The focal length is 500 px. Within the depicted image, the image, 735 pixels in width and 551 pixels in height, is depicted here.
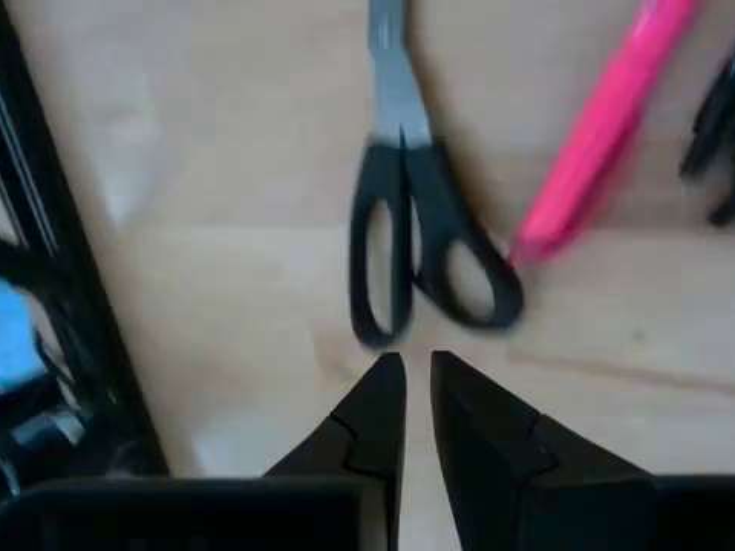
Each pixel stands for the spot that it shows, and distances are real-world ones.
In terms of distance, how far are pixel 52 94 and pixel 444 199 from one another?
26.0cm

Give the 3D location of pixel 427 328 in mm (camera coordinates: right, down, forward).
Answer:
(22, 19, 183)

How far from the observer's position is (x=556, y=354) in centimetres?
15.6

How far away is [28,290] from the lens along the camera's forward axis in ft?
1.152

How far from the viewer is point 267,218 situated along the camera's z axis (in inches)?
8.42

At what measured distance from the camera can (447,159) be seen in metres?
0.154

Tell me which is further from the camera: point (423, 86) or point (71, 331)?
point (71, 331)

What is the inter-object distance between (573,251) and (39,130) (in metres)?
0.321

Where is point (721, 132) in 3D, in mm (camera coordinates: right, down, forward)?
(76, -31, 105)

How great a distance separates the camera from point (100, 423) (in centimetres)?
38.1

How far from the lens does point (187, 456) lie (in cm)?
36.2

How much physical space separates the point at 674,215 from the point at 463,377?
75 millimetres

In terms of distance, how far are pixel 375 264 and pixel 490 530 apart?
12.4 cm

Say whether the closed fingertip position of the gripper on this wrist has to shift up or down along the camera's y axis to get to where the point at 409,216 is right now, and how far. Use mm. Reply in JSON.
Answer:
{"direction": "up", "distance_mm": 40}

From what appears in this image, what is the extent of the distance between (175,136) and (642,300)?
20.5 cm

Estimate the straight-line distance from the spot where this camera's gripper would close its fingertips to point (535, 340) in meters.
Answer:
0.066

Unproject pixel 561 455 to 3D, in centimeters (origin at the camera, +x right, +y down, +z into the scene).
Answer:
(2.4, 2.3, 6.2)

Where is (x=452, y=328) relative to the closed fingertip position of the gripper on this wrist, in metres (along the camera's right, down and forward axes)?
(0.020, -0.001, 0.067)

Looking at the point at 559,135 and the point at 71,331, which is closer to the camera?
the point at 559,135

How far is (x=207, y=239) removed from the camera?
24.6 cm

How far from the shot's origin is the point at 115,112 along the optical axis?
25.5 cm

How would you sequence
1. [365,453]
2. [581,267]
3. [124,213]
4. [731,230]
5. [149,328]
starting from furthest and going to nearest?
1. [149,328]
2. [124,213]
3. [581,267]
4. [731,230]
5. [365,453]

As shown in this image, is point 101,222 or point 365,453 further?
point 101,222

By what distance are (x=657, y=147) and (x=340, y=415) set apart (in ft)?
0.333

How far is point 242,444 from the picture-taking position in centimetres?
30.3

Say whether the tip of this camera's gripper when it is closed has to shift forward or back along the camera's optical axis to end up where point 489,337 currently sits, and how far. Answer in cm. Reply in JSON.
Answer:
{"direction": "forward", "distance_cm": 6.0}

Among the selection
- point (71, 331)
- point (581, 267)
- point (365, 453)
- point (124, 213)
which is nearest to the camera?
point (365, 453)
